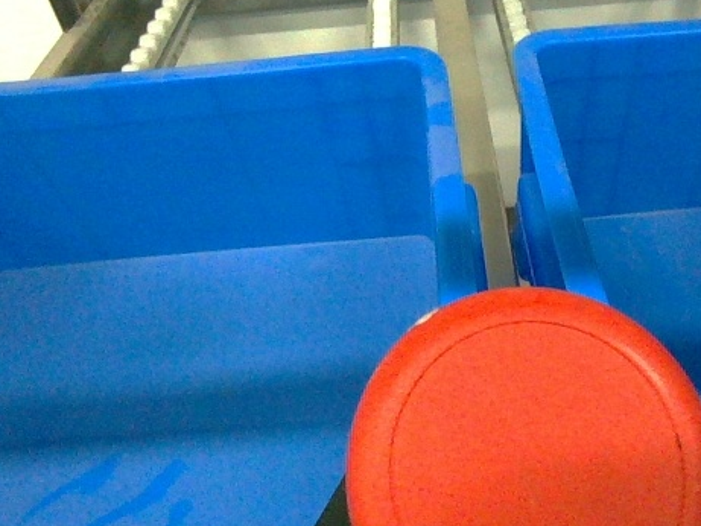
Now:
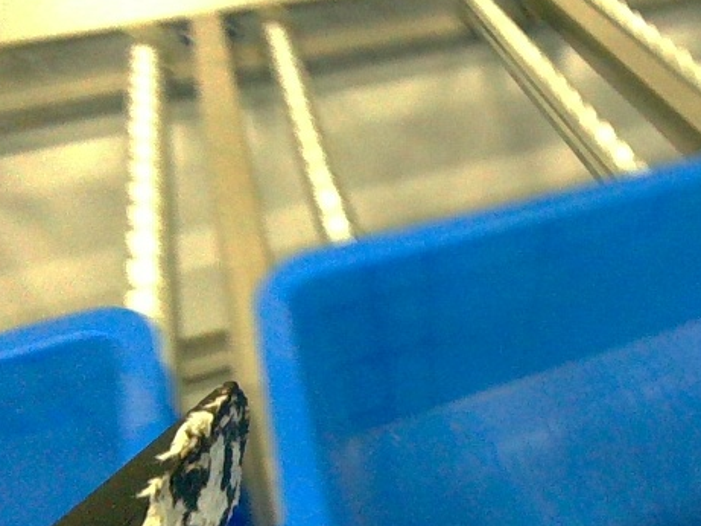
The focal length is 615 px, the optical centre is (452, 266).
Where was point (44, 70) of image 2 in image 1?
out of view
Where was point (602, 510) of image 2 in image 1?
out of view
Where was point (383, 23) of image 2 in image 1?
out of view
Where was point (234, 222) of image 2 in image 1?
[457, 73]
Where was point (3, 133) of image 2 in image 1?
[268, 11]
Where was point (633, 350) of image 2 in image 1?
out of view
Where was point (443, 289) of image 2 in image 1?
[644, 85]
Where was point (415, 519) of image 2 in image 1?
hidden
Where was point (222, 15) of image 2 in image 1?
out of view
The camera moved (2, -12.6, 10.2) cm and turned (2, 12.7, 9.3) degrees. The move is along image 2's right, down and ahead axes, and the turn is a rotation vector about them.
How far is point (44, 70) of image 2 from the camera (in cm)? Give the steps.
Same point in image 1: out of view, so can't triangulate
Depth by eye ≈ 75.7 cm
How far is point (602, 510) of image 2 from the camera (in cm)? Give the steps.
Same point in image 1: out of view, so can't triangulate
Depth by eye ≈ 36.6 cm
